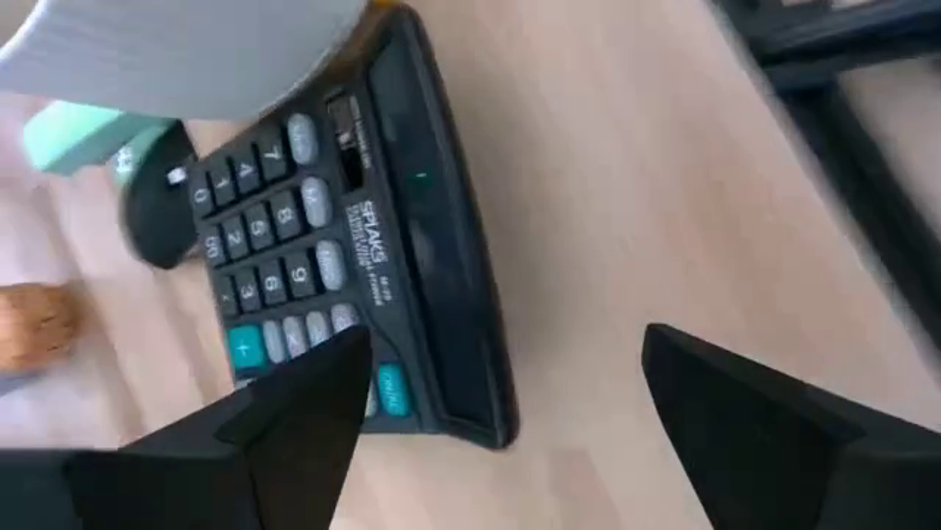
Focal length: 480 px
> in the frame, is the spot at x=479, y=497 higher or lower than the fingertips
In the frame, the spot at x=479, y=497 appears lower than the fingertips.
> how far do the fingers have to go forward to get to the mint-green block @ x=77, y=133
The mint-green block @ x=77, y=133: 6.3in.
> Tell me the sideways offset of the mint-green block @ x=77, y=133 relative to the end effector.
About 8.4in left.
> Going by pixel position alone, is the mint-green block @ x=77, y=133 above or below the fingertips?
In the photo, the mint-green block @ x=77, y=133 is above the fingertips.
